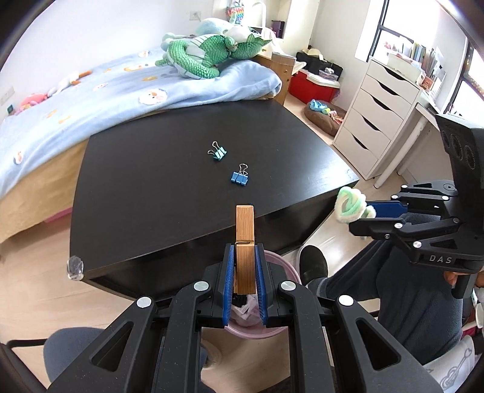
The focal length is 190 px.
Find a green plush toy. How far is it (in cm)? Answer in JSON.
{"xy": [195, 57], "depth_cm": 45.5}
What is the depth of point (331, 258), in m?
0.666
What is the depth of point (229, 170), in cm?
32.7
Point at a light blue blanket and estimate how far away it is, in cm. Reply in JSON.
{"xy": [115, 94], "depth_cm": 46.1}
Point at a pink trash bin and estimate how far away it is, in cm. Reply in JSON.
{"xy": [249, 333], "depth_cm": 32.6}
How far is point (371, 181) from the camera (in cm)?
99.3
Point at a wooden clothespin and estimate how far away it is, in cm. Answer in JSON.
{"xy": [244, 285], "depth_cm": 10.9}
